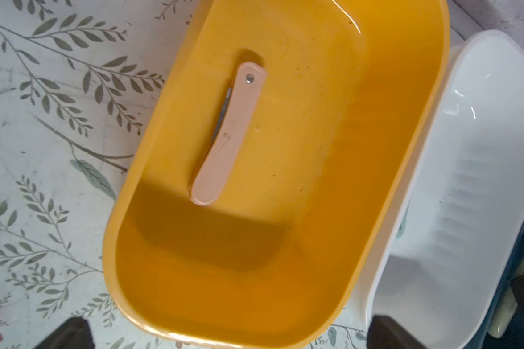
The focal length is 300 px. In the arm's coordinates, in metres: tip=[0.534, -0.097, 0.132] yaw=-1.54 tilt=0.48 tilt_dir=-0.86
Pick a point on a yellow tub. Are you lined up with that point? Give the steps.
Yellow tub: at (321, 3)
Going straight down, the gripper lands at: (170, 211)
Gap right in the image ≈ 0.112 m
Gap up in the image ≈ 0.136 m
Image right, in the arm's axes = (cos(yaw), sin(yaw)) = (cos(-1.54), sin(-1.54)) = (0.031, -1.000)
Image up, in the arm's axes = (-sin(yaw), cos(yaw)) = (1.000, 0.031)
Move = gap right × image right + gap up × image up = 0.112 × (0.031, -1.000) + 0.136 × (1.000, 0.031) = (0.139, -0.108) m
Target = tip + move = (0.534, -0.097) + (0.139, -0.108) = (0.673, -0.205) m
Distance to move = √(0.139² + (-0.108)²) = 0.176 m
Lined up (within 0.02 m)? 0.176 ≥ 0.02, so no
